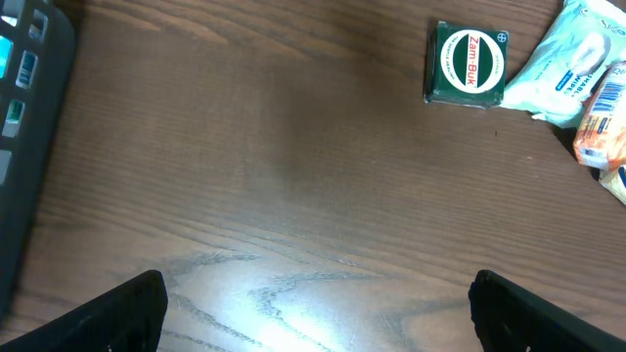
After a horizontal flip of this photo, the gripper would be on which side of the teal wipes pack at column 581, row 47: left or right?
Answer: right
Seen through the front of a slide of this image, which side holds the teal wipes pack, right or left?
Answer: right
